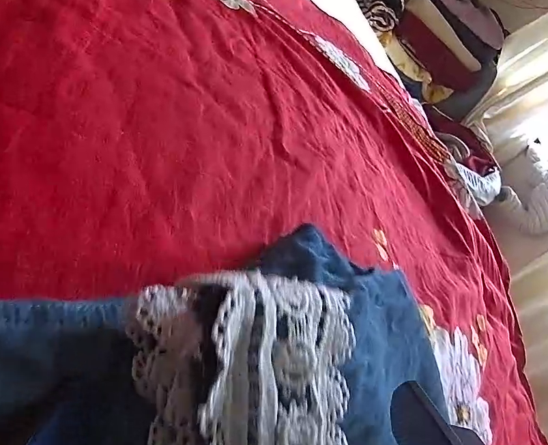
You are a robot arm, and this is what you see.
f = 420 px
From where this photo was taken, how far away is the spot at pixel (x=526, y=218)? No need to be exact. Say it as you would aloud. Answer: one hundred sixty-three centimetres
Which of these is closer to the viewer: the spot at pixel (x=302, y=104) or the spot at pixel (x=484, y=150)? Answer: the spot at pixel (x=302, y=104)
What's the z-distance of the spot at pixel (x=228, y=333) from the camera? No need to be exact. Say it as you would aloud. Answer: eleven centimetres
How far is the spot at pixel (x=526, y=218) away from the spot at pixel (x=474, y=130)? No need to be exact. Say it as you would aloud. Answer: forty-seven centimetres
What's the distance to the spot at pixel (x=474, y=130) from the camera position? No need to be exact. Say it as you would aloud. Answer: one hundred eighty centimetres
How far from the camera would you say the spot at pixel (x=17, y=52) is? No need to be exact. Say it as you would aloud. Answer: fourteen centimetres
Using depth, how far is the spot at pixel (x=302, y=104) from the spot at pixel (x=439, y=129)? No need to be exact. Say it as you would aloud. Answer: one hundred sixty-five centimetres
